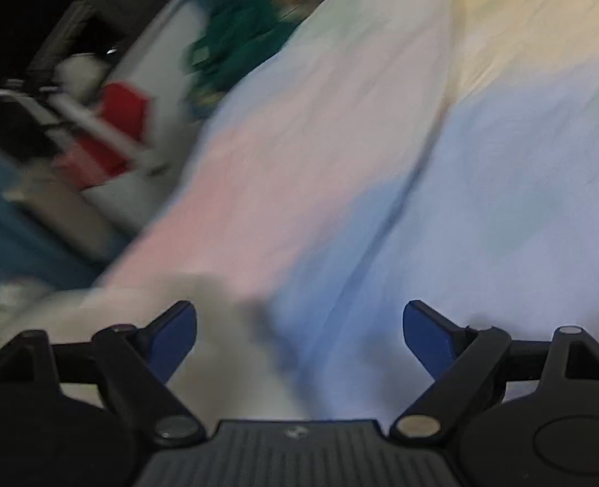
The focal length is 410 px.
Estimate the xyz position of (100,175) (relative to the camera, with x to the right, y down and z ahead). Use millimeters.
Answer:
(-650, -214, 1229)

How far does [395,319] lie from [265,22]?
1.31 meters

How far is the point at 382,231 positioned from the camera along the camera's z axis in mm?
315

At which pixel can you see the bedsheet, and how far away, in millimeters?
[487,143], 279 millimeters

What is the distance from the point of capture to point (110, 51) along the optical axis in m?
1.67

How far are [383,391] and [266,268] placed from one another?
191 millimetres

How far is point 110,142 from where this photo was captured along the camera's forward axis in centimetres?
117.4

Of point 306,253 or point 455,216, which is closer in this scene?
point 455,216

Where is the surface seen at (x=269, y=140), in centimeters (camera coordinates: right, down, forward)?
(-3.8, -13.0, 51.4)

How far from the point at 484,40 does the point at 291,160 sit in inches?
9.72

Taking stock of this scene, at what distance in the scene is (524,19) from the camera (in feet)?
0.98

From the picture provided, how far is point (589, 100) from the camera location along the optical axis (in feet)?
0.72

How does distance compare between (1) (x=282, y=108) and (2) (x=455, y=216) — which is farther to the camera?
(1) (x=282, y=108)

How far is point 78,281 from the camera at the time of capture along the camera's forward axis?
1939 mm

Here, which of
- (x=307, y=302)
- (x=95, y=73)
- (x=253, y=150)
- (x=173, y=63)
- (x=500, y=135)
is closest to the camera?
(x=500, y=135)

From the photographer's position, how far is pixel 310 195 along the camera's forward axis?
410 mm

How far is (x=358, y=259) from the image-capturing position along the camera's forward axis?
12.62 inches

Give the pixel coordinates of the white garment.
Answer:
[214, 332]

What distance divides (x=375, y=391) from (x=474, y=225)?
125mm
